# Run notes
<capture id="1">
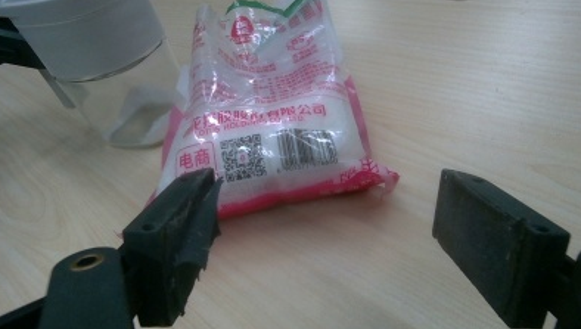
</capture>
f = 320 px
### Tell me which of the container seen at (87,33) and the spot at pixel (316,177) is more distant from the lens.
My answer is the container seen at (87,33).

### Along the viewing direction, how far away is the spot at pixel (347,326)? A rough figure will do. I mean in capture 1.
Looks like 0.14 m.

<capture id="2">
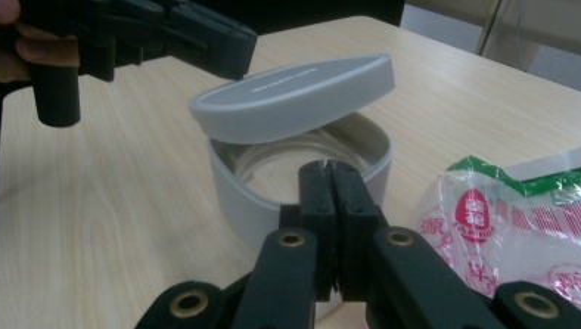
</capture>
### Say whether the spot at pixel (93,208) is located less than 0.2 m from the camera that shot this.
no

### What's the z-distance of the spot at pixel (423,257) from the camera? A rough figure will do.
Estimated at 0.06 m.

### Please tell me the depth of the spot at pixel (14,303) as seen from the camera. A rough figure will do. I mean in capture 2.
Its depth is about 0.20 m.

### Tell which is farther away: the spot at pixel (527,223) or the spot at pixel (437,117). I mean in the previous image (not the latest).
The spot at pixel (437,117) is the farther one.

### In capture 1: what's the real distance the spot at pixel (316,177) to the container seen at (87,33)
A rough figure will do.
Estimated: 0.16 m.

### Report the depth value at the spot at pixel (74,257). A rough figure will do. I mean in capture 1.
0.06 m from the camera.

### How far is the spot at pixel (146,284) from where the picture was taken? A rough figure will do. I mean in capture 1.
Approximately 0.07 m.

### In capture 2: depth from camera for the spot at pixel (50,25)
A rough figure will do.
Depth: 0.14 m.

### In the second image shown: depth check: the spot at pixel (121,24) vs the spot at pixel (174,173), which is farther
The spot at pixel (174,173) is more distant.

